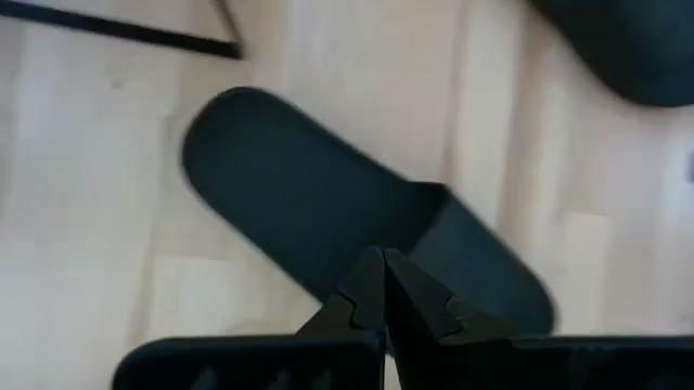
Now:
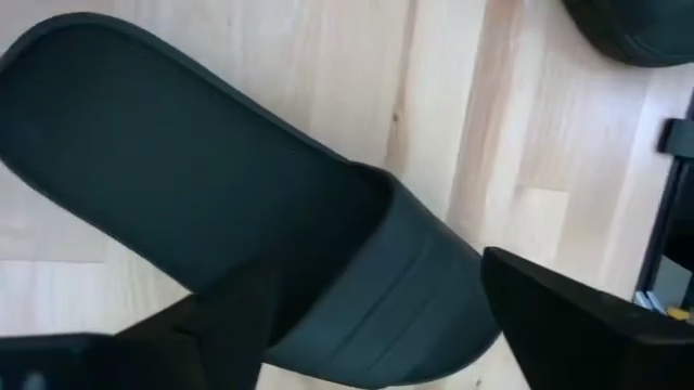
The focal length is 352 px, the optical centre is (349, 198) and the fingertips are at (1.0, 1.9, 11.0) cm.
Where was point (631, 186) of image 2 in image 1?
[671, 215]
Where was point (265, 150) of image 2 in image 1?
[348, 173]
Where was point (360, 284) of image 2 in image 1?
[425, 264]
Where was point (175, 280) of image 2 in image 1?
[284, 270]
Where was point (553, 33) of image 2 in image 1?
[579, 86]
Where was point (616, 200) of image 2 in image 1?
[657, 227]
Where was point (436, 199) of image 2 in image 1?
[484, 215]
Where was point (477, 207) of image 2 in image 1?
[521, 223]
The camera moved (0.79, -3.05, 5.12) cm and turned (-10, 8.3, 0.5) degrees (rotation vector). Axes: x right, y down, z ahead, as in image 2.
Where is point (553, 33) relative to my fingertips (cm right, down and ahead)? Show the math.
Same point in image 1: (579, 86)
Lens distortion: small
With the camera's turn undone = (579, 86) rotated by (10, -8.3, -0.5) degrees = (524, 24)
Parallax in x = 524 - 553 = -29 px
Pixels from centre = 524 - 349 = 175 px
Depth = (focal length * move right - pixels from centre * move ahead) / parallax = (352 * 0.79 - 175 * 5.12) / (-29) = (278.08 - 896) / (-29) = -617.92 / (-29) = 21.3 cm
Right of the camera: about 12.5 cm
Down from the camera: about -10.2 cm
Offset = (right, down, depth) - fingertips = (12.5, -10.2, 21.3) - (1.0, 1.9, 11.0) = (11.5, -12.1, 10.3) cm
Would closing now pinch that exact spot? no
